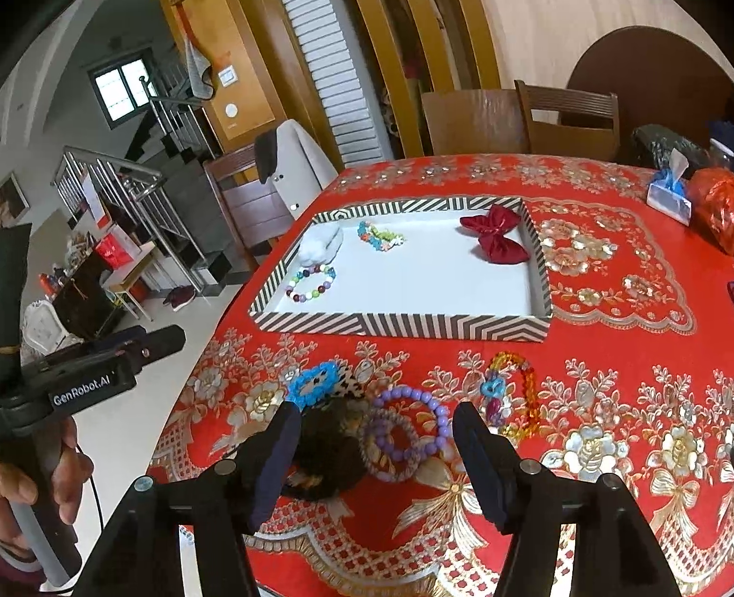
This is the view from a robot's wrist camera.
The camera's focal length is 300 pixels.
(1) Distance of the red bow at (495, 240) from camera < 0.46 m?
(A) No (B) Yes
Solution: B
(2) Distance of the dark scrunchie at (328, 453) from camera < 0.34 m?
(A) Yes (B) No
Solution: A
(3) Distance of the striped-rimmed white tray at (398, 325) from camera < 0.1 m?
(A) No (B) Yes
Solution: A
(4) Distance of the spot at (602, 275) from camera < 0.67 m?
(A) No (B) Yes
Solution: B
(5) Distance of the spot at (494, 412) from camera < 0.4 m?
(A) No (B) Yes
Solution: B
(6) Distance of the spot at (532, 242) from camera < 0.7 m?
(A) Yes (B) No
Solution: A
